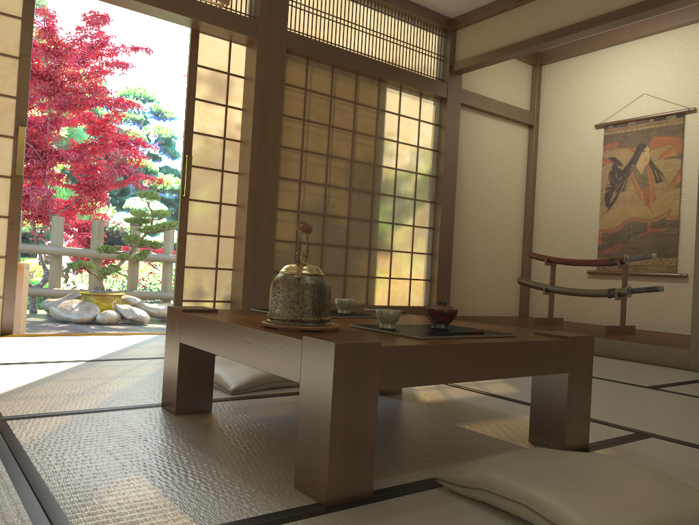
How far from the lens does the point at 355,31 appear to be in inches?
206

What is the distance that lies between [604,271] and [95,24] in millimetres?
5444

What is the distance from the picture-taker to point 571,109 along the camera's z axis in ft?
20.8

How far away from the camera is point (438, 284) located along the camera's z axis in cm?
578

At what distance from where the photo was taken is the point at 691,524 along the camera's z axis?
1.20m

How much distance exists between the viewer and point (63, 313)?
5.52 metres

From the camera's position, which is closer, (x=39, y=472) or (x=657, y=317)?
(x=39, y=472)

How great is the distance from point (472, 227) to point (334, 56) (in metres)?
2.25

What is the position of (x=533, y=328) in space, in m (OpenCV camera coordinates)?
(1.51, 0.54, 4.98)

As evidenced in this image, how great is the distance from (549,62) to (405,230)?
8.69ft

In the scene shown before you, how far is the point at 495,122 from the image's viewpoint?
6333 mm

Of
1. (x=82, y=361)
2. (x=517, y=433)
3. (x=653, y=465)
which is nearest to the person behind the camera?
(x=653, y=465)

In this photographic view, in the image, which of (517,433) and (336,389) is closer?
(336,389)

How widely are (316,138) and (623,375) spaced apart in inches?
115

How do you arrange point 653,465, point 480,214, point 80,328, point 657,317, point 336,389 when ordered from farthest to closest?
point 480,214 > point 657,317 > point 80,328 > point 653,465 > point 336,389

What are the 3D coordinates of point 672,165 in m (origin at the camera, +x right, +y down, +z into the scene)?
(2.91, -0.87, 5.47)

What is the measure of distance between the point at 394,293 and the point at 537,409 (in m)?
3.69

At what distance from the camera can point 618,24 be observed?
455 centimetres

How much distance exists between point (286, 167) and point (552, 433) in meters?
3.46

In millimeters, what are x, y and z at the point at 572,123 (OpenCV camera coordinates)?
(2330, -1452, 6328)

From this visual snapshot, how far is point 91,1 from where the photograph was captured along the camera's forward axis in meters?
9.88

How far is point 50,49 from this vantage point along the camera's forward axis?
238 inches
